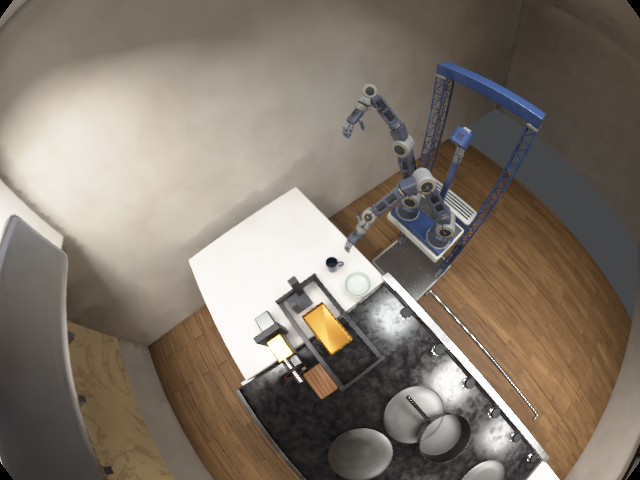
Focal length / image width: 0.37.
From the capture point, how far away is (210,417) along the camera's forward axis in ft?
5.815

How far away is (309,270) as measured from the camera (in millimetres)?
1488

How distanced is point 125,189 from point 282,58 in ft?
4.216

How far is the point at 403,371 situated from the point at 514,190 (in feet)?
11.000

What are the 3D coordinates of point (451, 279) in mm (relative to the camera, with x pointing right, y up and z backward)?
(1418, -426, -2236)

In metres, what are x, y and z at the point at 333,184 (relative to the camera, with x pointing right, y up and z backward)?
(0.142, 0.584, -2.421)

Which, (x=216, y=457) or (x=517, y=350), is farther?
(x=517, y=350)

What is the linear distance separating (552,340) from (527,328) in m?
0.485

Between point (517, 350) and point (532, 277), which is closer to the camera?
point (517, 350)

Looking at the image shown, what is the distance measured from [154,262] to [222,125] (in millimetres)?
1228

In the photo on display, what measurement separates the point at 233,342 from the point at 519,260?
10.425 ft

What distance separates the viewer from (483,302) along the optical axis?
204.2 centimetres

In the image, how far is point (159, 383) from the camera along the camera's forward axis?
1.946 m

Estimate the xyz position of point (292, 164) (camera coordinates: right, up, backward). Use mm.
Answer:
(-230, 632, -1887)

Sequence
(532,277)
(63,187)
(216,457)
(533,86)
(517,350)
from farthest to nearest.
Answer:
(533,86), (532,277), (517,350), (216,457), (63,187)

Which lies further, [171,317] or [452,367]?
[171,317]

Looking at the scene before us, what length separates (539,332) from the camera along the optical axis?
1.705 m

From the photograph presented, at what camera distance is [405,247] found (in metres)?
2.306

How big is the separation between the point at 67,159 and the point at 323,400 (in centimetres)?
197.8

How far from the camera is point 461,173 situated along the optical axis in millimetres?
2960

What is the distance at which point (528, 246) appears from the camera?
224.1cm

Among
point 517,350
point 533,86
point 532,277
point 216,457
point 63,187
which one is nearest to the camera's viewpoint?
point 63,187

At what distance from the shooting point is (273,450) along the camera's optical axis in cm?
157.8
